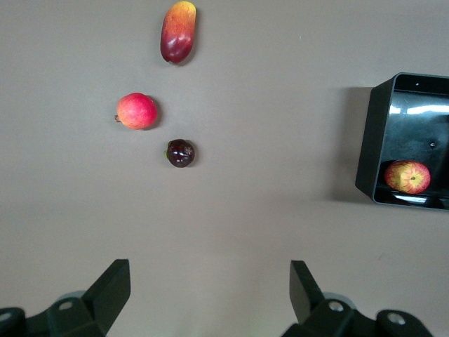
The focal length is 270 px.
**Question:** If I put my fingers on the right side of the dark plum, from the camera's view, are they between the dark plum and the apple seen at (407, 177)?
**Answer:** yes

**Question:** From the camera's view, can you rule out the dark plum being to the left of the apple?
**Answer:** no

